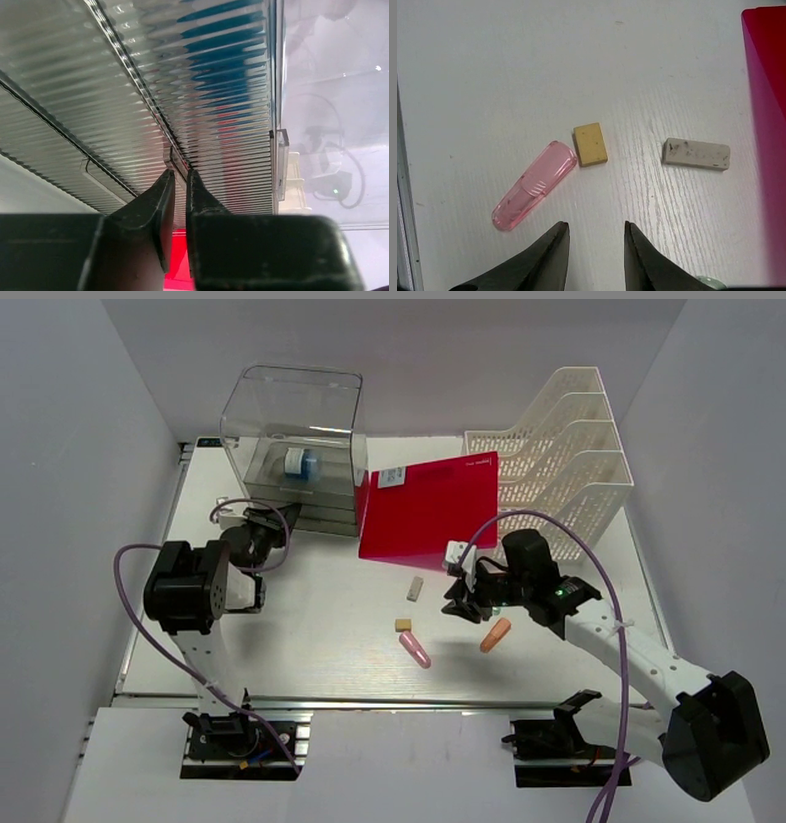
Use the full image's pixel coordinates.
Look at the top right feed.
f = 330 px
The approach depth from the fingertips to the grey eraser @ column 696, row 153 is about 12.0 cm.
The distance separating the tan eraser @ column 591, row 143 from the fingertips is 13.7 cm.
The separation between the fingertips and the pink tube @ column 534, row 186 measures 13.2 cm.
